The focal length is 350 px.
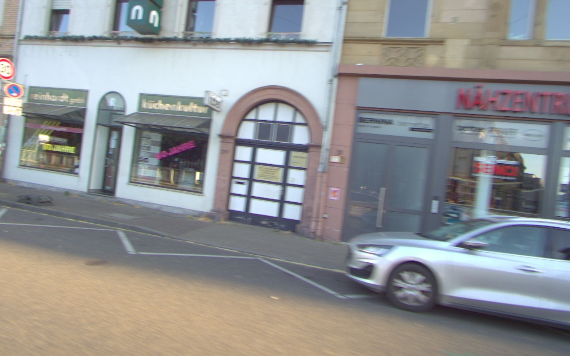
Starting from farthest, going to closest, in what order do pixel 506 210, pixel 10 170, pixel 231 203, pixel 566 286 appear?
pixel 10 170 → pixel 506 210 → pixel 231 203 → pixel 566 286

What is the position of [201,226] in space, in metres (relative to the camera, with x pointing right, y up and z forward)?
(-2.26, -1.26, 9.40)

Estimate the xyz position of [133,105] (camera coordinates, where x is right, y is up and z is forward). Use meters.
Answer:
(-4.97, 2.29, 11.28)

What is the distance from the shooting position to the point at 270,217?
10.3m

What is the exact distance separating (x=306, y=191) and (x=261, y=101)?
2881 millimetres

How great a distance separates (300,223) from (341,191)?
148 centimetres

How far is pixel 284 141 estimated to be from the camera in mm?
10284

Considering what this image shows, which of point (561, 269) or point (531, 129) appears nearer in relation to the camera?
point (561, 269)

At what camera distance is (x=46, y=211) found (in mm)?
8780

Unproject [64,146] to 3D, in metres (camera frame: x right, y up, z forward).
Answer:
(-7.67, 1.04, 11.84)

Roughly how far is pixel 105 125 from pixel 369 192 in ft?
28.8

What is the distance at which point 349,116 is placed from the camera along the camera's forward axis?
9.63m

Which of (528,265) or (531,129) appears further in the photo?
(531,129)

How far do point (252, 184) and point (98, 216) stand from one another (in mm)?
4220

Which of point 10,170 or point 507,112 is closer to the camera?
point 507,112

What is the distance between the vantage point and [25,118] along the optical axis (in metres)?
12.4

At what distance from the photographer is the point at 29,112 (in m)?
11.1

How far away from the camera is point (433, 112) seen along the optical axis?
30.0 ft

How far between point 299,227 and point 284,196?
99cm

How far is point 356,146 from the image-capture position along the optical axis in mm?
9607

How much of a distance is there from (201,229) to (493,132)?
25.4ft

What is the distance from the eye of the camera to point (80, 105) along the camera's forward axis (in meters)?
11.8

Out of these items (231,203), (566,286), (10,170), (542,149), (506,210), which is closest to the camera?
(566,286)
